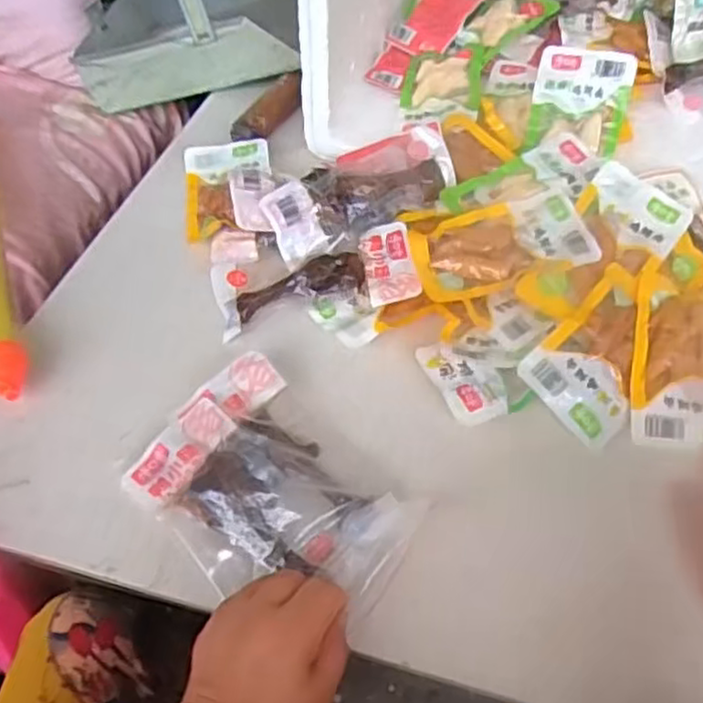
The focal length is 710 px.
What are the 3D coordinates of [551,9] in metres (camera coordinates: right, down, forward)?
(0.215, -0.366, 0.756)

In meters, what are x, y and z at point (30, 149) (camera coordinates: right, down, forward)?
(-0.349, -0.220, 0.767)

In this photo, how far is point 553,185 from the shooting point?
0.591m

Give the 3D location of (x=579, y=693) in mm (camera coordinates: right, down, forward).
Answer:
(128, 193, 398)

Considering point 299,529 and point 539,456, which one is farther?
point 539,456

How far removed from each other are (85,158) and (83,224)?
96 millimetres

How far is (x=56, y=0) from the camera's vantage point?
2.785 feet

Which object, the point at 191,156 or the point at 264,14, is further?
the point at 264,14

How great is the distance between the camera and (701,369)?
51.2 centimetres

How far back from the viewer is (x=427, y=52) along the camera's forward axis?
756 mm

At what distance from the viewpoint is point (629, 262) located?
560 mm

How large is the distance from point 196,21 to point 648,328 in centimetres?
54.2

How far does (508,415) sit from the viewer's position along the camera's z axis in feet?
1.612

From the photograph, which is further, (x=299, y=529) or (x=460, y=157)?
(x=460, y=157)

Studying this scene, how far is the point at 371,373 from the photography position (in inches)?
20.71

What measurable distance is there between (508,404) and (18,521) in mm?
334

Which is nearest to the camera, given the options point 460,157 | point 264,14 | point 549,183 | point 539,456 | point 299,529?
point 299,529

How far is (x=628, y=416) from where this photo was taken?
0.501 metres

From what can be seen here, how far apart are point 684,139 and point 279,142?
1.318 ft

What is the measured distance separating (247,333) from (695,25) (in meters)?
0.575

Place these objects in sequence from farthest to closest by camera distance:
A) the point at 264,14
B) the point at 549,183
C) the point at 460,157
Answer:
the point at 264,14, the point at 460,157, the point at 549,183

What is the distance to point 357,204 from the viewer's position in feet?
1.965

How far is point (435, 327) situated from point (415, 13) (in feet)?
1.477
